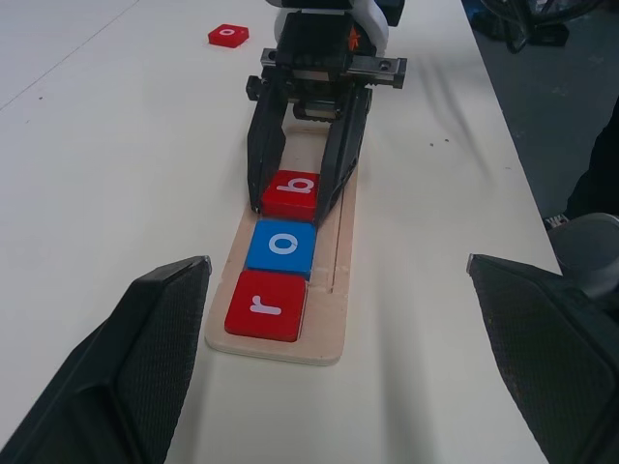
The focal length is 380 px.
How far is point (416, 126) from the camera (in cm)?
27.4
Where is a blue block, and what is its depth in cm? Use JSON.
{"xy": [282, 244], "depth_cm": 18.8}
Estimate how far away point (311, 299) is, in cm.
17.3
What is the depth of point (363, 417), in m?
0.15
